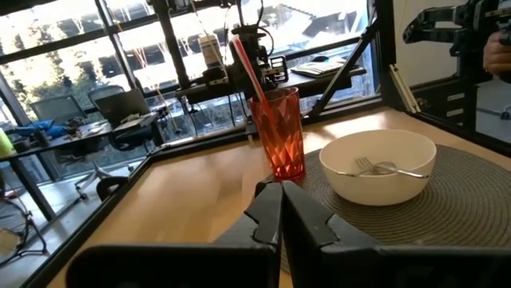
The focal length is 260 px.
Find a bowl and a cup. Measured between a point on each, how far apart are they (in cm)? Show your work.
Bowl: pixel (403, 147), depth ~ 41.6 cm
Cup: pixel (281, 136), depth ~ 45.1 cm
Difference across the image ~ 19.6 cm
Depth difference = 45.1 - 41.6 = 3.5 cm
Distance = sqrt(difference across the image**2 + depth difference**2) = sqrt(19.6**2 + 3.5**2) = 19.9 cm
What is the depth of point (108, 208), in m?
0.57
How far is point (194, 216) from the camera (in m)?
0.46
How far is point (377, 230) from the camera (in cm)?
31.6
